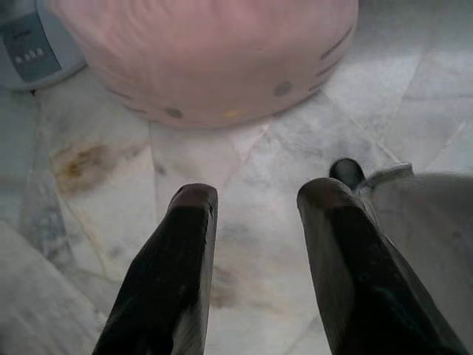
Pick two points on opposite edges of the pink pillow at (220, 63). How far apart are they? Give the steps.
Physical size ≈ 36.8 cm
Edges: (88, 63), (337, 63)
Size in the image = 337 - 88 = 249 px
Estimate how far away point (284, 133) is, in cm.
62.2
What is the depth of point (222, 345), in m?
0.68
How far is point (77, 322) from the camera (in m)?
0.72
